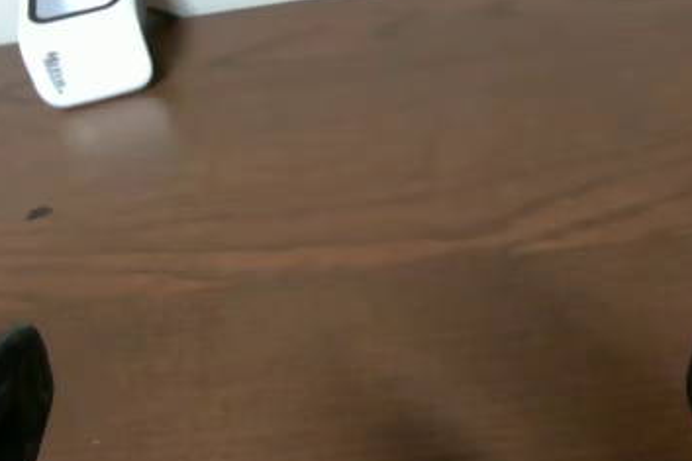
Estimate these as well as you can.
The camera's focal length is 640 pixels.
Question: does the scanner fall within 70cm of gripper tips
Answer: yes

